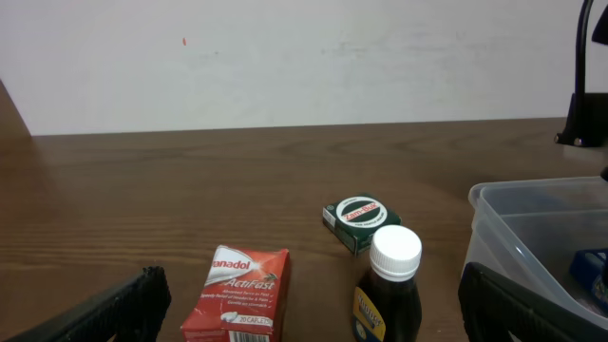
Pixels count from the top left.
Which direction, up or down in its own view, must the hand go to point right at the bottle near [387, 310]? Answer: Down.
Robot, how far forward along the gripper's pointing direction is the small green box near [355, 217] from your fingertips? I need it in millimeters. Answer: 213 mm.
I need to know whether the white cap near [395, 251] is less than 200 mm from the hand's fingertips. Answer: Yes.
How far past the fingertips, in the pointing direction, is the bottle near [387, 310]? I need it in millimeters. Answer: 68 mm.
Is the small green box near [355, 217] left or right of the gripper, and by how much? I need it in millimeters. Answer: Right: 55 mm.
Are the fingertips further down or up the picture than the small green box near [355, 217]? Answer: Down.
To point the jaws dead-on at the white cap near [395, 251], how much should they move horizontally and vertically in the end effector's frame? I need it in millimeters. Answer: Right: 53 mm, down: 50 mm.
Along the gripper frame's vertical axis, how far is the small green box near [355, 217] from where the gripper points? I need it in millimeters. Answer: Down: 123 mm.
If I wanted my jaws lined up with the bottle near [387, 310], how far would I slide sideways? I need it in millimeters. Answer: Right: 53 mm.
